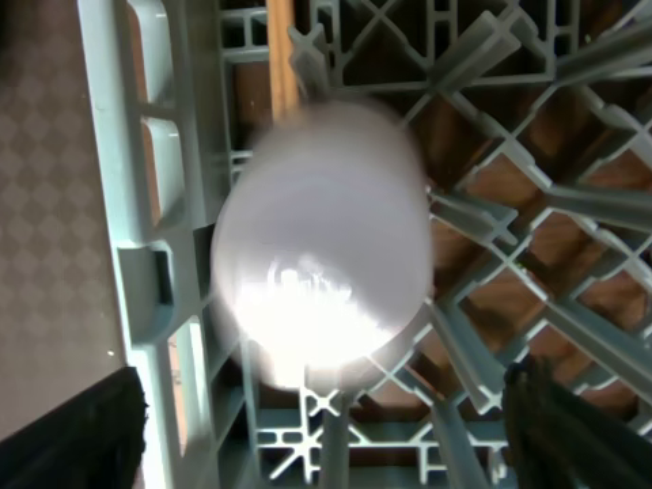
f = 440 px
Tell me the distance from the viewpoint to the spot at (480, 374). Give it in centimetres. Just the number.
14.2

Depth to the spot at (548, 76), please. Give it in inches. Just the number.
7.4

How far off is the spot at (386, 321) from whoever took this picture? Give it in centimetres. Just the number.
11.2

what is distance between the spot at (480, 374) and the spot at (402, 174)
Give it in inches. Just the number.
2.9

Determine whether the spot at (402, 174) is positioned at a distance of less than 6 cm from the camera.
nope

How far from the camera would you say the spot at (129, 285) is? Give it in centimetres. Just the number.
13.0

